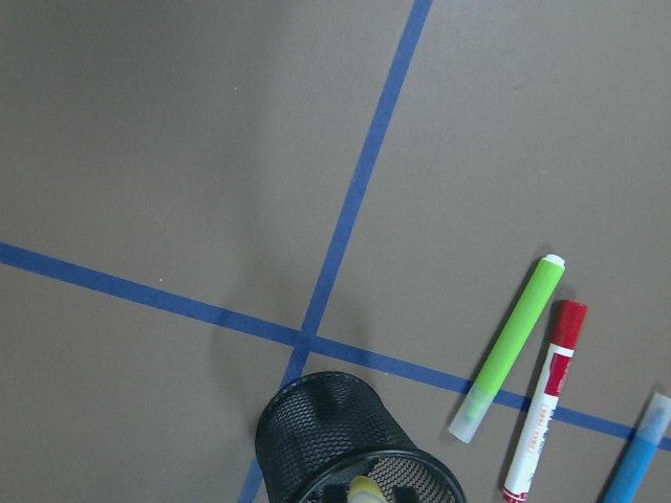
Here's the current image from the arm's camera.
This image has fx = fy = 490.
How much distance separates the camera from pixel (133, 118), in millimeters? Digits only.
247

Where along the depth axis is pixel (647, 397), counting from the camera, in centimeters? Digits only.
35.9

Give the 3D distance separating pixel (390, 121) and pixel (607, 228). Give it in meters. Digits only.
0.170

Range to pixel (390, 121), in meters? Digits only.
0.280

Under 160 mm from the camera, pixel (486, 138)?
nope

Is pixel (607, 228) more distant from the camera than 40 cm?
nope

